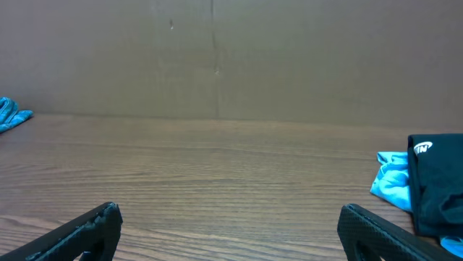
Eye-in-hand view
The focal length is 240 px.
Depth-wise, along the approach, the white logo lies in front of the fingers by 23.9 cm.
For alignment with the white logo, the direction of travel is right.
